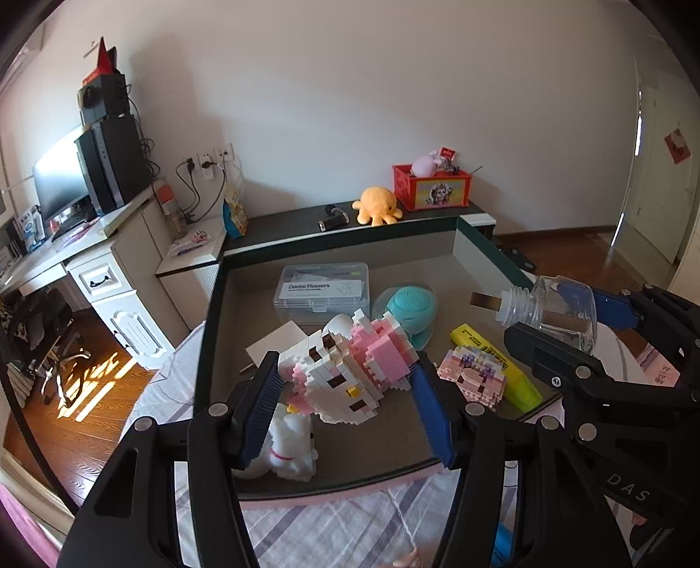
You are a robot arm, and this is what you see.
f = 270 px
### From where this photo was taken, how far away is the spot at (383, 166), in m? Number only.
1.200

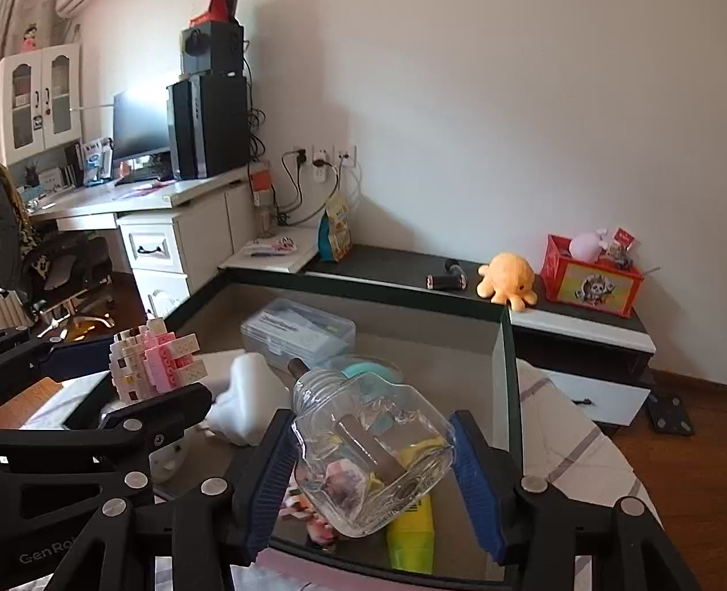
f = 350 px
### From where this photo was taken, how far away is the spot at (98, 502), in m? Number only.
0.059

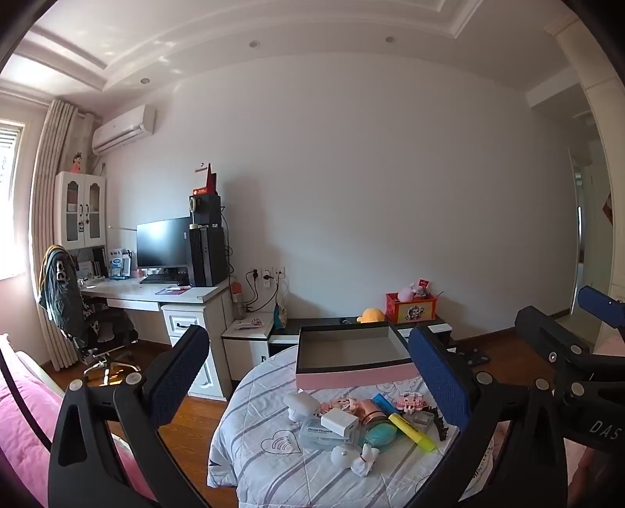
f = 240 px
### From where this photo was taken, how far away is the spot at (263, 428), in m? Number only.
0.353

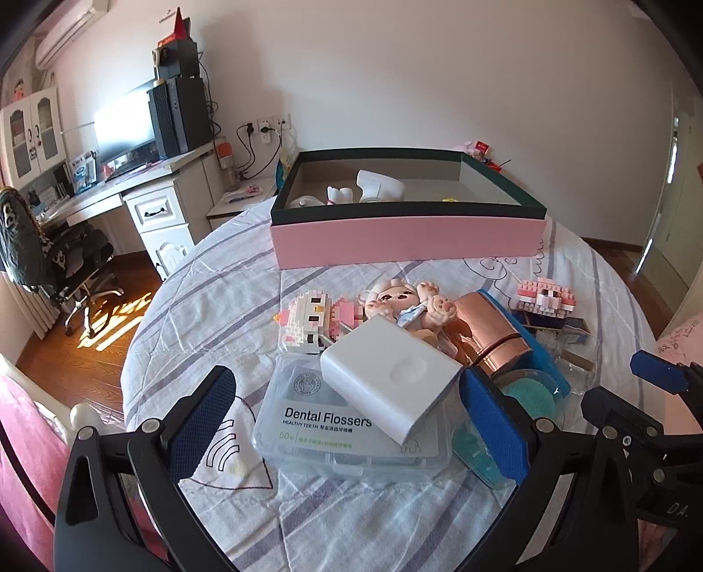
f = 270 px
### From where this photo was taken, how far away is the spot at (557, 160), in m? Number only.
1.197

